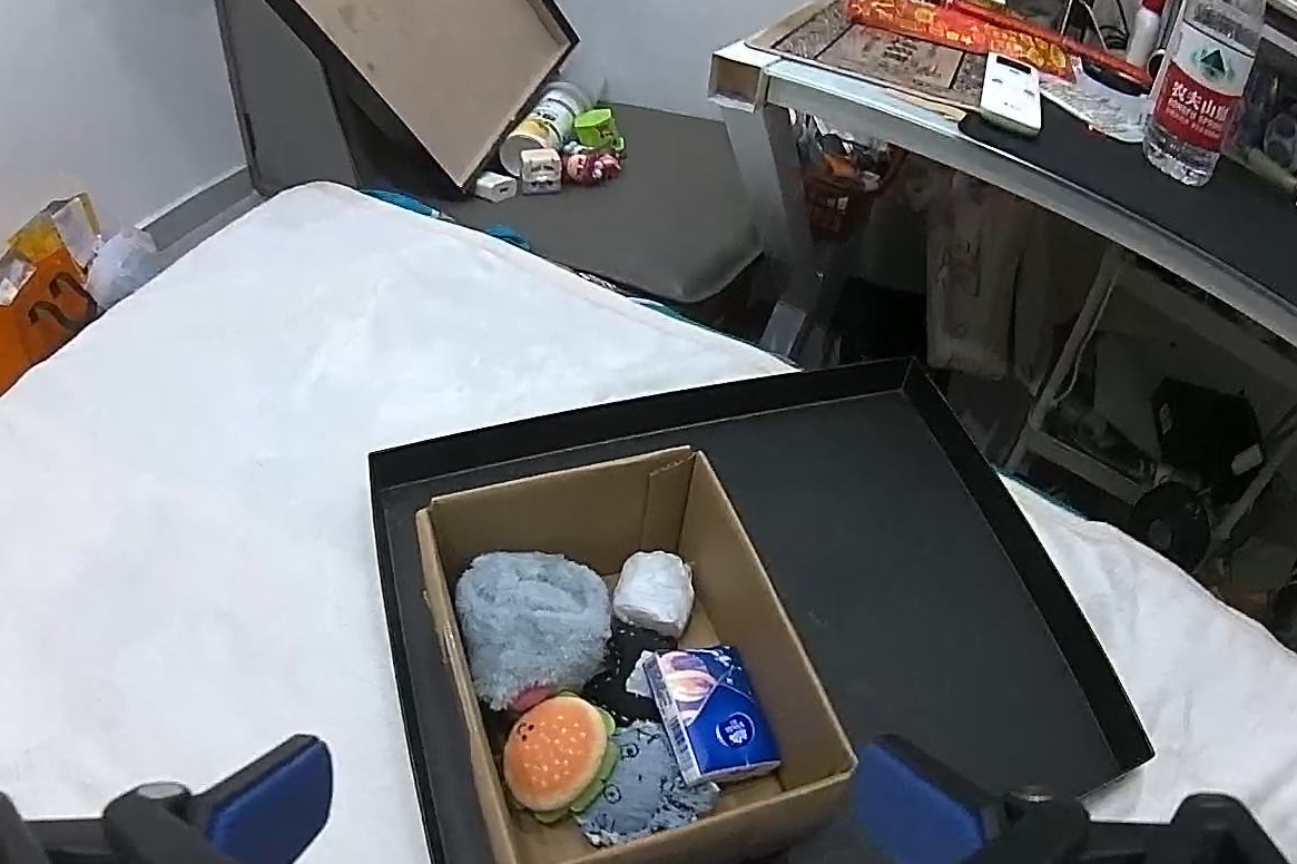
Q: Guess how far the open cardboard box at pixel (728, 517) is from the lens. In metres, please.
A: 0.423m
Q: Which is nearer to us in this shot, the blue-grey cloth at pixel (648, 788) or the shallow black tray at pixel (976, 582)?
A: the blue-grey cloth
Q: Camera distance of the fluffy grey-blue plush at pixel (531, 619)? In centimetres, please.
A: 40.6cm
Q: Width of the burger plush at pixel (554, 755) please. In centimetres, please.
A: 5.3cm
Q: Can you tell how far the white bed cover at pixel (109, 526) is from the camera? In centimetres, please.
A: 54.4cm
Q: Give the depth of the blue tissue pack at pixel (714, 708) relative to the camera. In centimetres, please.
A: 41.4cm
